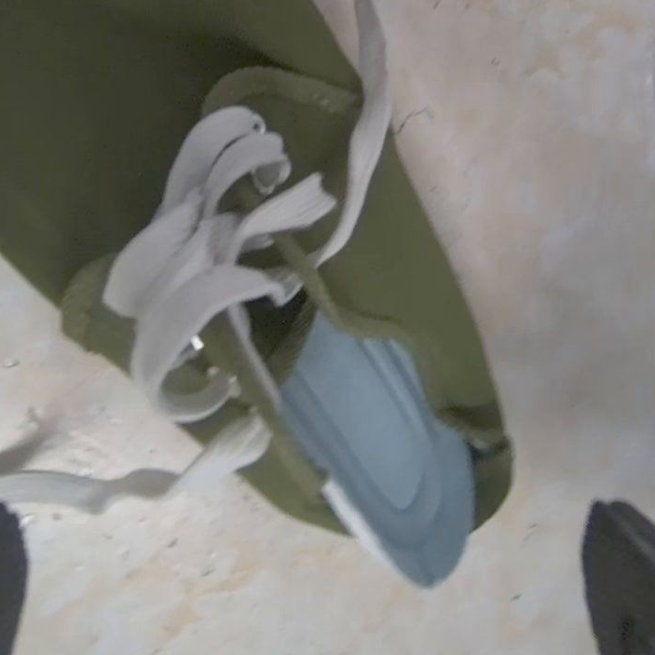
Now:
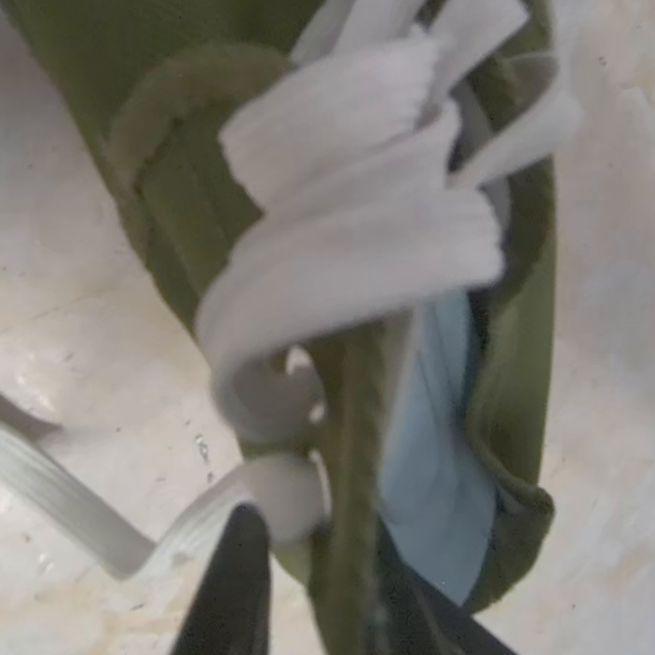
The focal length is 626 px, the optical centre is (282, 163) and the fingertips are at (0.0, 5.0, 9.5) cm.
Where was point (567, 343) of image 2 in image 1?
[540, 298]
